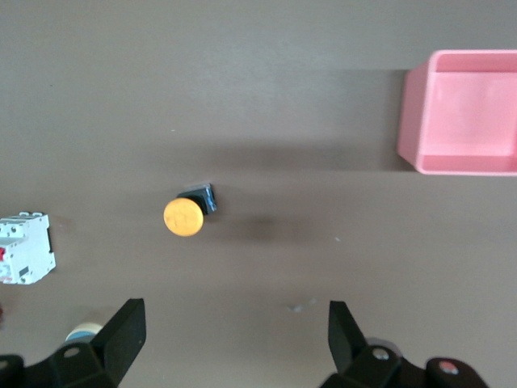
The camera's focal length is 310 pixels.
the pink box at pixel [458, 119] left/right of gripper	Right
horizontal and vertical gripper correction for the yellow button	Left 6.4 cm, then up 2.5 cm
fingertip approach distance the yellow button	14.4 cm
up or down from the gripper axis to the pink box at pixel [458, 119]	Up
